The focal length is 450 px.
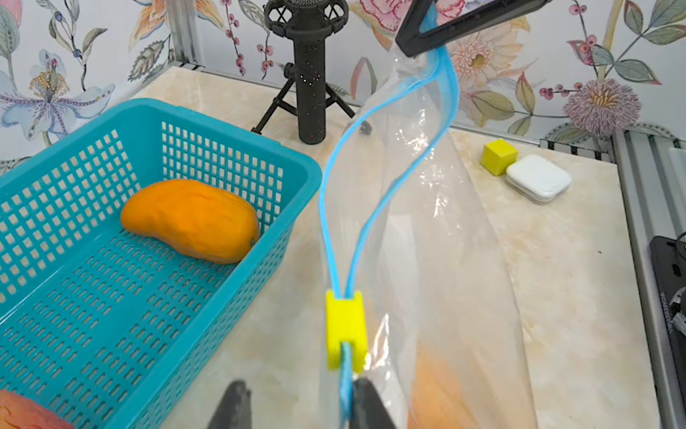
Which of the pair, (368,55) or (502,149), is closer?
(502,149)

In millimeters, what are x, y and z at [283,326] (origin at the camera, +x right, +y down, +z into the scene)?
(-56, 93, 426)

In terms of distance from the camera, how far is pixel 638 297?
0.475m

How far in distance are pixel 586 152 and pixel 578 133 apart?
0.162 feet

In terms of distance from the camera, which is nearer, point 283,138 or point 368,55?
point 283,138

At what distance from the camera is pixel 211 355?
38.9cm

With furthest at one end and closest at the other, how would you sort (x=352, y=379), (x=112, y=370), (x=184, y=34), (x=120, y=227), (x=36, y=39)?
1. (x=184, y=34)
2. (x=36, y=39)
3. (x=120, y=227)
4. (x=112, y=370)
5. (x=352, y=379)

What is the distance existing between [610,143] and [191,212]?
1.966 ft

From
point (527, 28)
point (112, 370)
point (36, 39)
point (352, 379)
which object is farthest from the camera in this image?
point (527, 28)

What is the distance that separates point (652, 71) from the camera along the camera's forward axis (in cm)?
61.4

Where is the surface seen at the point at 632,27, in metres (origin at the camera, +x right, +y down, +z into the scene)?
(0.367, -0.227, 0.587)

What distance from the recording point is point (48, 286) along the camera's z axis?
43.3 centimetres

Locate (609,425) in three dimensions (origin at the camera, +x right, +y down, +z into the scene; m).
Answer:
(0.203, 0.148, 0.391)

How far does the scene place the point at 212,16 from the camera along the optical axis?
77.4cm

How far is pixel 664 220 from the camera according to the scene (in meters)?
0.548

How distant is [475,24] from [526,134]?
52.6 centimetres

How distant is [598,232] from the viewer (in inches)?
20.91

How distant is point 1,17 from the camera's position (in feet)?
1.599

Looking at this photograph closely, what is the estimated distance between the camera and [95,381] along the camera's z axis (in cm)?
37.6

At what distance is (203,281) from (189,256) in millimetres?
35

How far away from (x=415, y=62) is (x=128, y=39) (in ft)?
2.006

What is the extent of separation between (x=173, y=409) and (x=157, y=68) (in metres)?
0.603
